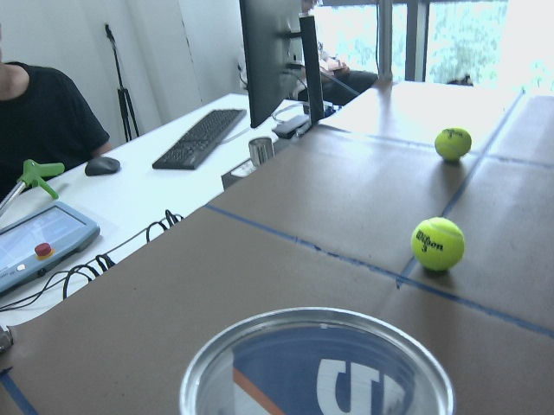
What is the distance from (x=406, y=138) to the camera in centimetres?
91.3

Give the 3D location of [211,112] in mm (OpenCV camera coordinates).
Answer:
(-243, -359, 1486)

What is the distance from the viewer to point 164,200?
3.326 ft

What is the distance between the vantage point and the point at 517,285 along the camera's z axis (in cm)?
51.1

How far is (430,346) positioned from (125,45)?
8.329ft

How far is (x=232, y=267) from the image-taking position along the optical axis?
60.9cm

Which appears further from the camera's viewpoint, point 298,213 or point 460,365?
point 298,213

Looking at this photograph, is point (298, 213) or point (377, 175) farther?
point (377, 175)

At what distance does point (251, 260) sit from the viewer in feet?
2.028

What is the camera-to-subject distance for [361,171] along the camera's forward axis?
813 millimetres

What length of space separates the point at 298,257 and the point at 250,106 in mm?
473

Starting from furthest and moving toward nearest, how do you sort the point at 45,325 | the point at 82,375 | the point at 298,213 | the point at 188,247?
1. the point at 298,213
2. the point at 188,247
3. the point at 45,325
4. the point at 82,375

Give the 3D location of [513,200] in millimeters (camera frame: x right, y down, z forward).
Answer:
(393, -16, 668)

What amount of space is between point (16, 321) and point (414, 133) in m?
0.892

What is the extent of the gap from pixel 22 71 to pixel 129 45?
1.295 m

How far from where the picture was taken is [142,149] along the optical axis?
132.9cm

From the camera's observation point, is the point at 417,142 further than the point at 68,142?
No

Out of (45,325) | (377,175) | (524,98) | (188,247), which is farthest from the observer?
(524,98)

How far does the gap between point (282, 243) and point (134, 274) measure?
0.235 metres

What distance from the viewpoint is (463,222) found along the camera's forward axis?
636 millimetres

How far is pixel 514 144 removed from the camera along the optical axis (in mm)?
827

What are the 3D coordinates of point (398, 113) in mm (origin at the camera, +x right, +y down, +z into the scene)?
(312, -248, 1038)

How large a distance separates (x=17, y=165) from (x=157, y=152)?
1.415ft
